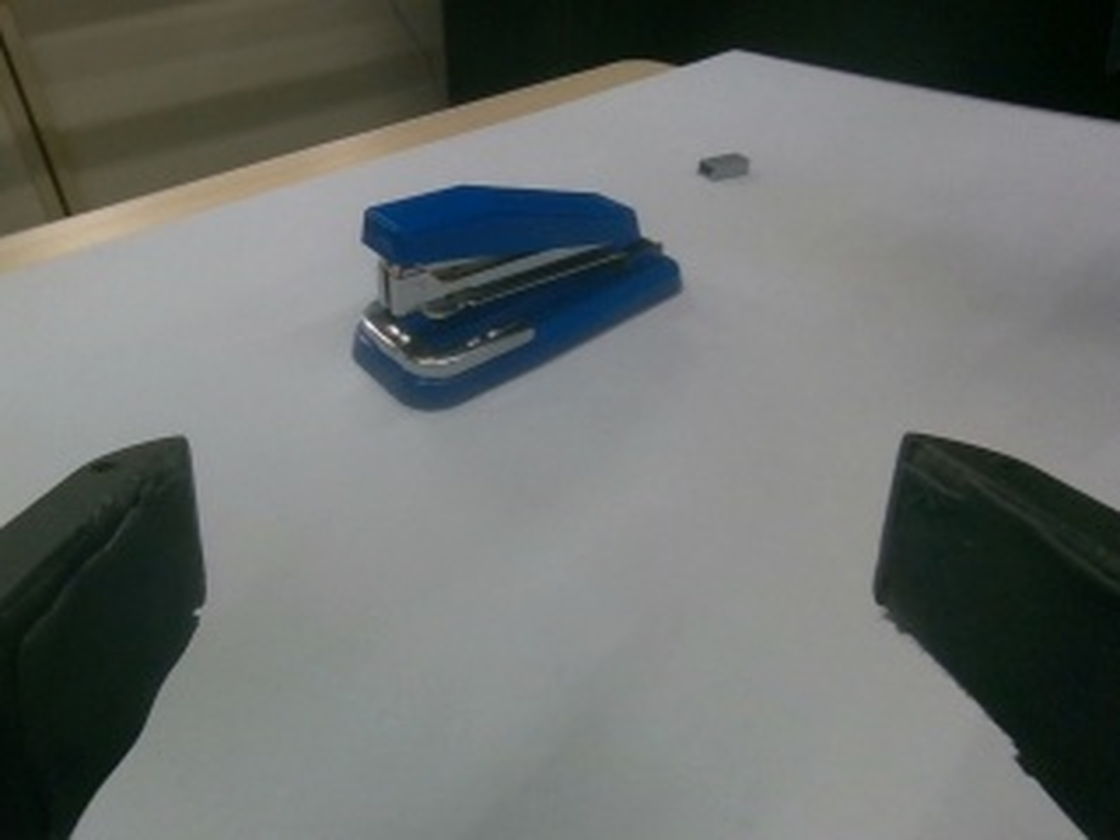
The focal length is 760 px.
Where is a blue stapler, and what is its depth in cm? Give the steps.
Pixel: (516, 271)
Edge pixels: (359, 332), (625, 206)
Apparent size = √((625 - 359)² + (332 - 206)²) = 294 px
True size ≈ 11.3 cm
Depth = focal length · true size / apparent size = 760 · 11.3 / 294 = 29.2 cm
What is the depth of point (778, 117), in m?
0.48
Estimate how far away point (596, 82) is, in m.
0.63
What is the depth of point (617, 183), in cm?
40.6
